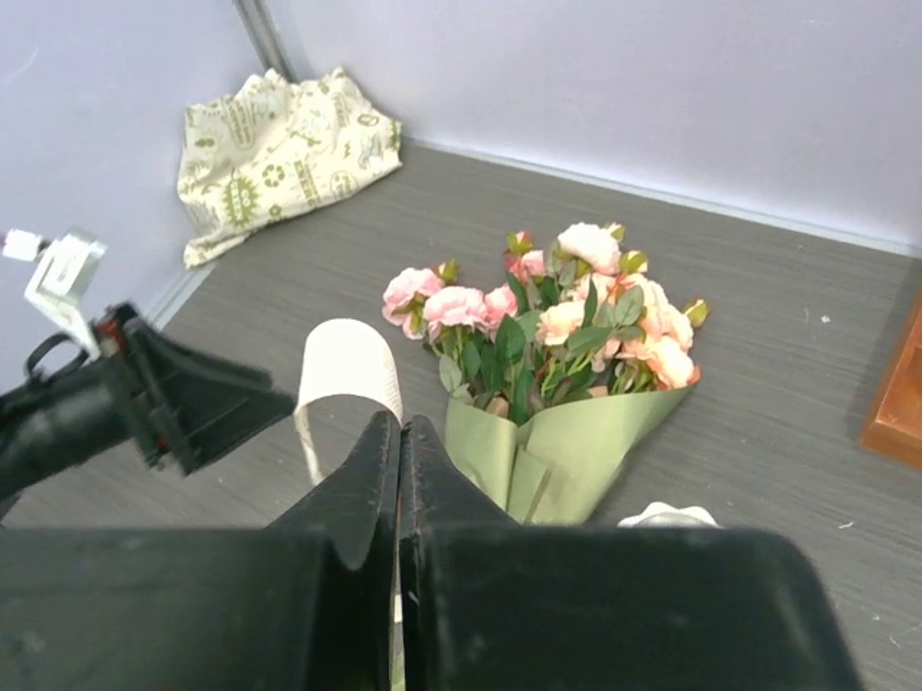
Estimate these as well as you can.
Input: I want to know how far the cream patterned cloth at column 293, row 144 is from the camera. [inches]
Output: Its depth is about 32.8 in.
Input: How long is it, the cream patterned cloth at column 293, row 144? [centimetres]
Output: Estimated 29.4 cm.
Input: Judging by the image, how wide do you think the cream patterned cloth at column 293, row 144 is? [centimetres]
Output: About 19.6 cm, judging by the image.
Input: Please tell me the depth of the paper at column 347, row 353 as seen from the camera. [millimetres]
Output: Approximately 158 mm.
